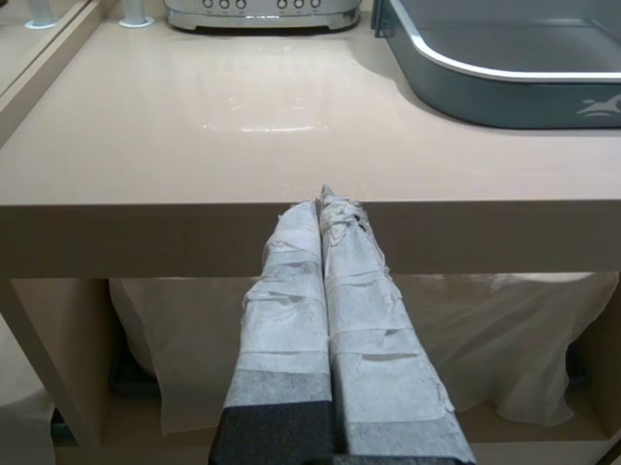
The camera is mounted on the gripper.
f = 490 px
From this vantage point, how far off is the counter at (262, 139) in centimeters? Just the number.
48.9
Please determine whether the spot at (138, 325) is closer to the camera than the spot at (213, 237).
no
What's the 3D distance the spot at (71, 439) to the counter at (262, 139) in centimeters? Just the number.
56.9
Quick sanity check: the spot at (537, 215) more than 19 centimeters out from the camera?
yes
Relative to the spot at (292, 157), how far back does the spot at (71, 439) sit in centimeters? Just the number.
24.7
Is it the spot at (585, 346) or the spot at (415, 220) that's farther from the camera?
spot at (585, 346)
